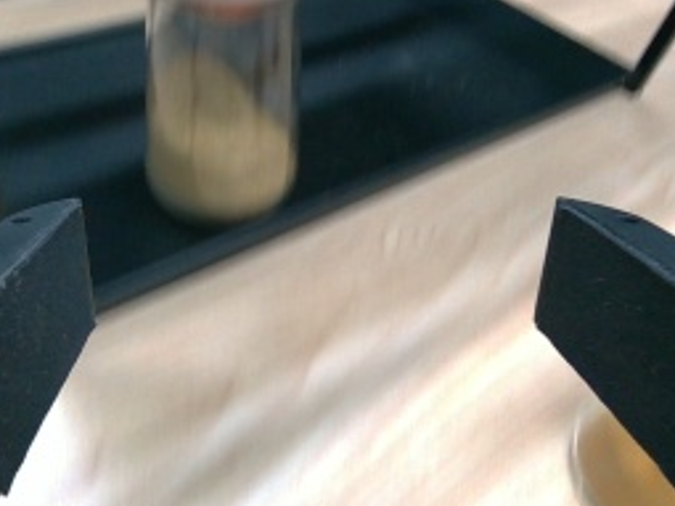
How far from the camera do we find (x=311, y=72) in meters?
0.354

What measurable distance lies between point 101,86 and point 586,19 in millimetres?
378

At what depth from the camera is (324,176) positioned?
11.38 inches

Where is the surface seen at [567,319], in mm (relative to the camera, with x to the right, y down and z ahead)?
(38, 11, 102)

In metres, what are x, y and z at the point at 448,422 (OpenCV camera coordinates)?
(0.039, 0.060, 0.212)

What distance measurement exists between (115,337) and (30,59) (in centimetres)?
20.5

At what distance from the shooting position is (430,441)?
20.7 centimetres

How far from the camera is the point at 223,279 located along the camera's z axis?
242 mm

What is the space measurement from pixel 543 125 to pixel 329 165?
0.144 m

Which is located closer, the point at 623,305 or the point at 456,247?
the point at 623,305

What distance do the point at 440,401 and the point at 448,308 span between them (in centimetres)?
4.4

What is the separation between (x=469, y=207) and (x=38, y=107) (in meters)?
0.231

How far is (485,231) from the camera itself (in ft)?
0.926

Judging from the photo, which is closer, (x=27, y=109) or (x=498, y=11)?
(x=27, y=109)

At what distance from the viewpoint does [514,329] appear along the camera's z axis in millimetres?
245

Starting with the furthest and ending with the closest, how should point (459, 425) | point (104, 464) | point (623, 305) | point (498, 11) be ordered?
point (498, 11) → point (459, 425) → point (104, 464) → point (623, 305)

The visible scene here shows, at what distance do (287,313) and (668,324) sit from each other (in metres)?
0.168

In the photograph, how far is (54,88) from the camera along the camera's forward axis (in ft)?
0.986

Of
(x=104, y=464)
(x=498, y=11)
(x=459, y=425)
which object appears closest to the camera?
(x=104, y=464)

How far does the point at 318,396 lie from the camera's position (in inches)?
8.32

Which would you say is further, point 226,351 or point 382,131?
point 382,131

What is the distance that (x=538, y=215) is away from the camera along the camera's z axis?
297 mm

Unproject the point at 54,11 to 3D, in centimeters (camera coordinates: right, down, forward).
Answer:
(-19.7, -16.8, 37.2)
